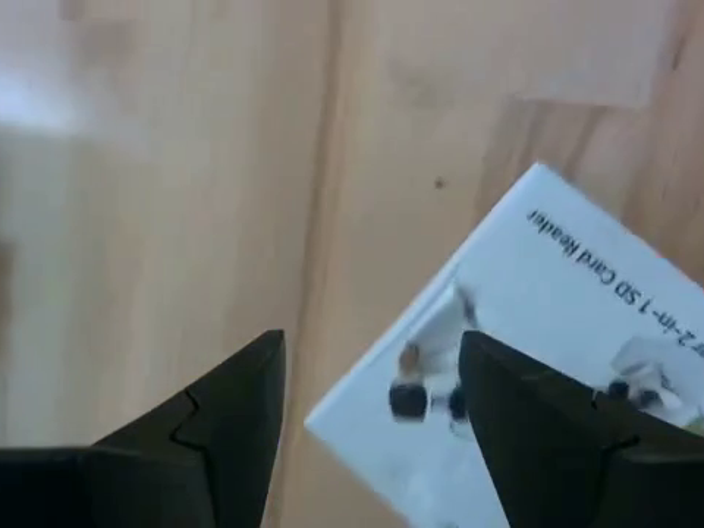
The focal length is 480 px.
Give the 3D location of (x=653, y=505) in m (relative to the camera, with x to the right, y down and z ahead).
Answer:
(0.033, 0.026, 0.053)

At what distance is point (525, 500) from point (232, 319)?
0.455 ft

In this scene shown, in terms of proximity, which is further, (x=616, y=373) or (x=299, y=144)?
(x=299, y=144)

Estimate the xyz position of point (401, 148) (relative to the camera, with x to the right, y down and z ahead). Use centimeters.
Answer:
(1.7, -4.1, 17.1)

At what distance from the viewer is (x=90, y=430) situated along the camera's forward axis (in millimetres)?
214

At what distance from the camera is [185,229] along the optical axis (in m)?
0.19

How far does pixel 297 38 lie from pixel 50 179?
0.12 metres

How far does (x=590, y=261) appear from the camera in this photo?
15.0 cm

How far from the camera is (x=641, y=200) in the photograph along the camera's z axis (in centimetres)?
15.7

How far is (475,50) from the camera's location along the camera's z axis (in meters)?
0.16

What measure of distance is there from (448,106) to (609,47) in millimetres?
52

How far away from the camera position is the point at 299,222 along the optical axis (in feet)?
0.60

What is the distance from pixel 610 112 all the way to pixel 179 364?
0.616ft

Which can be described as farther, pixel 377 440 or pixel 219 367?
pixel 377 440

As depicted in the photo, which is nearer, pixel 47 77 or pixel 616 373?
pixel 616 373

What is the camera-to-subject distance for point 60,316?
211 mm

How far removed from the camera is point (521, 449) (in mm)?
79
